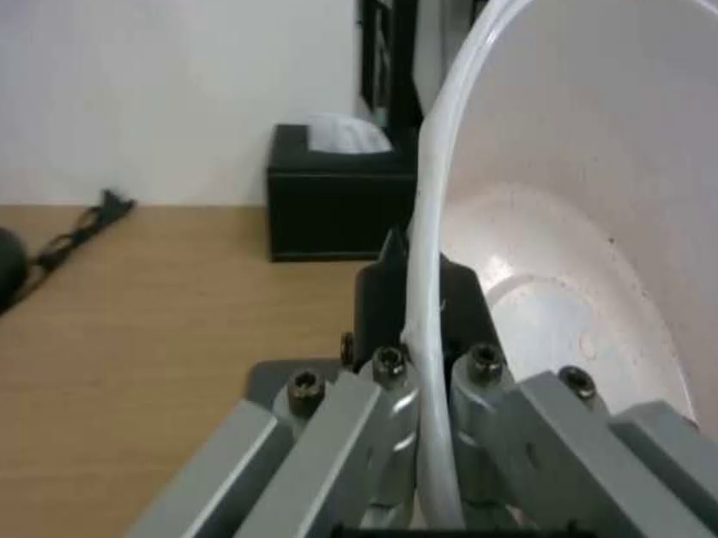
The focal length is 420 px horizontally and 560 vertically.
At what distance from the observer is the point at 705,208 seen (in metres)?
0.204

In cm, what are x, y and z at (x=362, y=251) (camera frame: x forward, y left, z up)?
(51.0, -0.5, 1.6)

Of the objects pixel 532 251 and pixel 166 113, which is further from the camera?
pixel 166 113

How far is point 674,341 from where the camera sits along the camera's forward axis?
0.216 m

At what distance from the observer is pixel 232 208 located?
1.964ft

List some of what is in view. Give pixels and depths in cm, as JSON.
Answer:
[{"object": "black tissue box", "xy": [338, 193], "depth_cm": 47.3}]

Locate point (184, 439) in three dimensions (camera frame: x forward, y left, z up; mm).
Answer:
(340, 140, -103)

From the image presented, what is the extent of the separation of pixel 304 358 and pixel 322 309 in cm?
6.0

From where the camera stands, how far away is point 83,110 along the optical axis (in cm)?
53.9

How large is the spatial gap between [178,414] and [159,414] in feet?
0.051

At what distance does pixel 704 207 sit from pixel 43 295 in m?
0.570

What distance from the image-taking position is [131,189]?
0.586 meters

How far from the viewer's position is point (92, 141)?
0.555 meters

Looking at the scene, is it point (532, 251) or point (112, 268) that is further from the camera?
point (112, 268)

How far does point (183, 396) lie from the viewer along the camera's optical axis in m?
0.370

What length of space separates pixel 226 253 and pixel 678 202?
17.77 inches

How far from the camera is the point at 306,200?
1.555 feet

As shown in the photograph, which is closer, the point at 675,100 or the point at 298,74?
the point at 675,100
